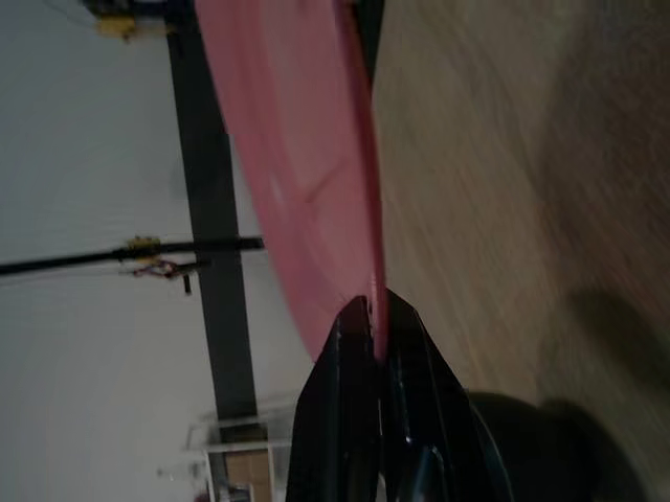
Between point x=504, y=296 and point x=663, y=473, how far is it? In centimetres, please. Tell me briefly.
The distance of point x=663, y=473 from point x=504, y=296 is about 14.0 cm.
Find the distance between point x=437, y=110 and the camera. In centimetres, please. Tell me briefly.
Point x=437, y=110 lies at roughly 40.6 cm from the camera.
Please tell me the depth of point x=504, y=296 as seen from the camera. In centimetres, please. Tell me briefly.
From where the picture was taken, point x=504, y=296 is about 30.9 cm away.
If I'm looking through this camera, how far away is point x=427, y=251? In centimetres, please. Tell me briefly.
Measured from the camera, point x=427, y=251 is 45.5 cm away.
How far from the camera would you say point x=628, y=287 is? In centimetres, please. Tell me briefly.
The camera is separated from point x=628, y=287 by 19.8 cm.
